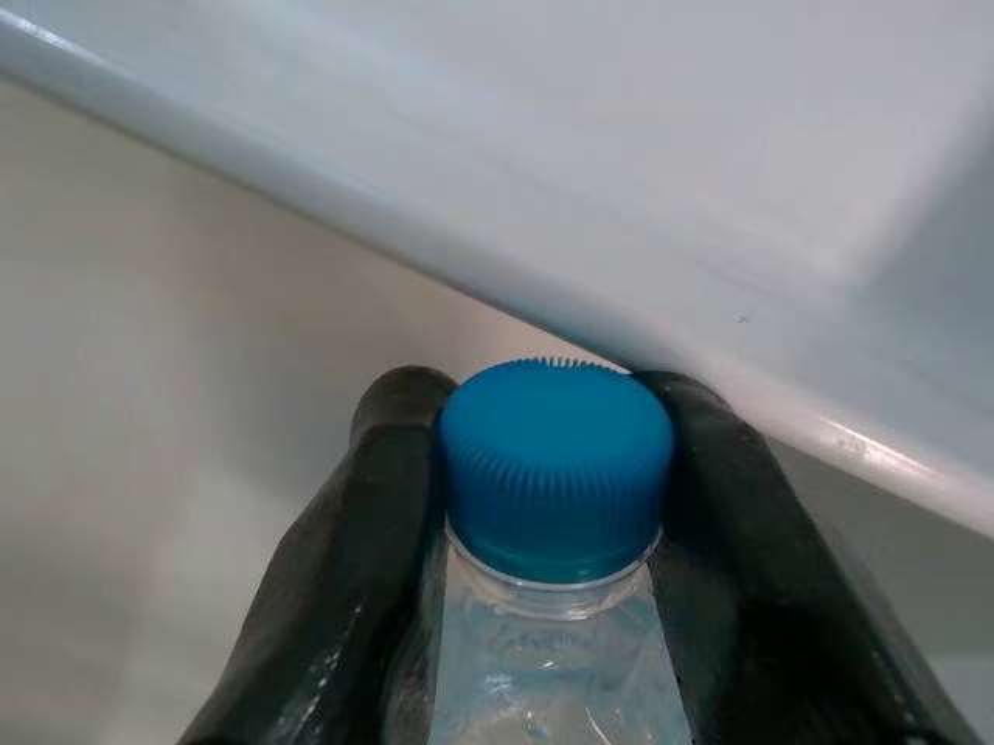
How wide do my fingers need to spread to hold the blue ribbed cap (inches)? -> 1.0 in
